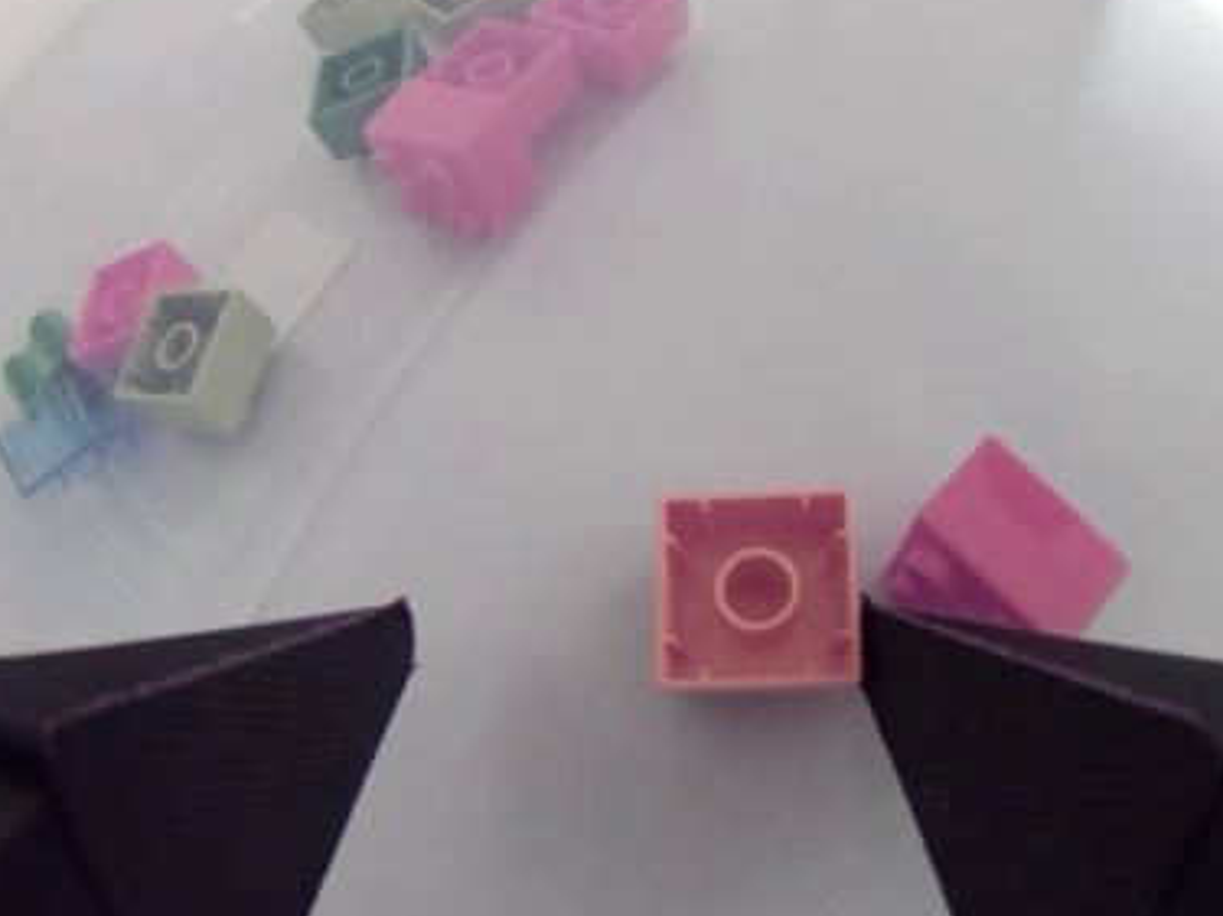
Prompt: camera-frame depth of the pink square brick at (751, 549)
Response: ~11.5 centimetres.

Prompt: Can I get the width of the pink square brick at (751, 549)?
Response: ~3.1 centimetres.

